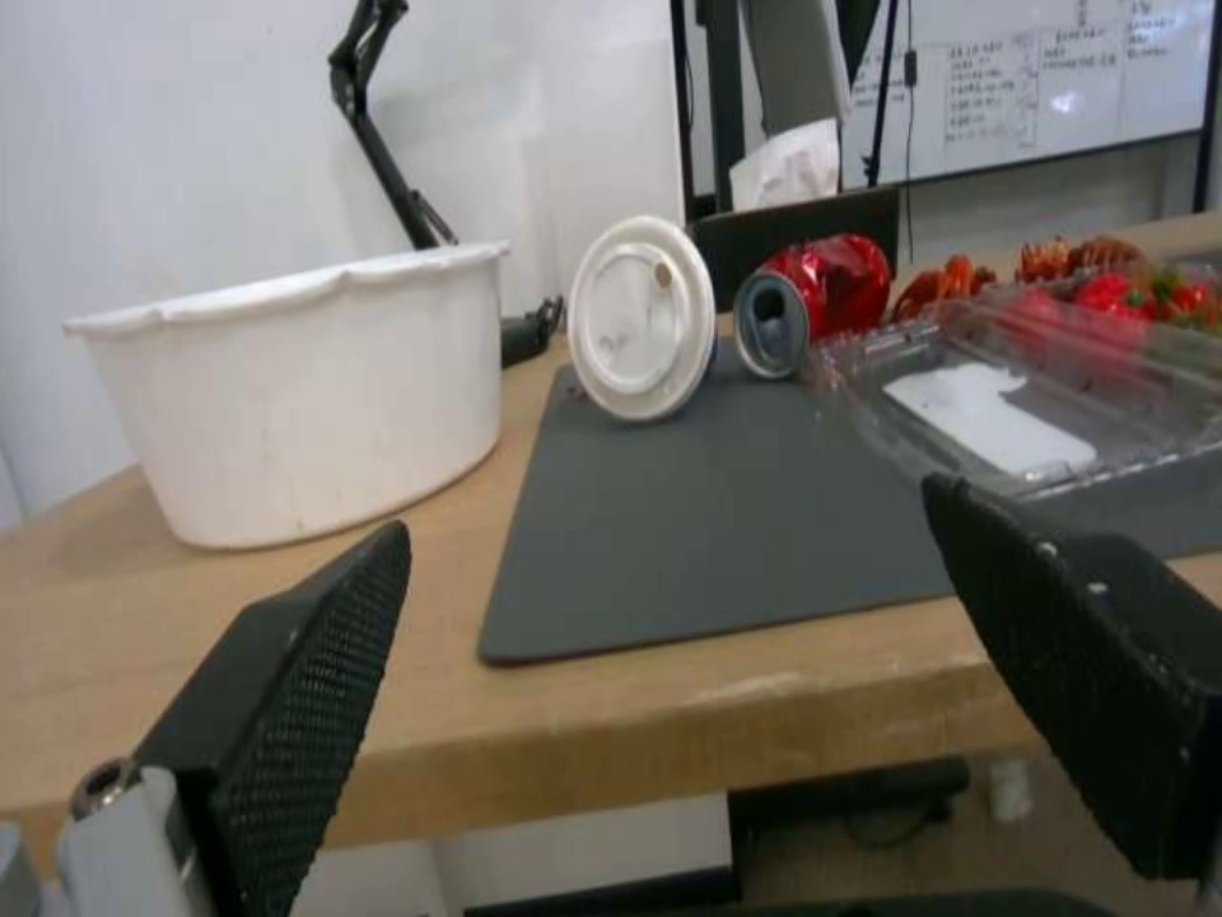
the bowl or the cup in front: the bowl
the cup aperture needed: 8.9 cm
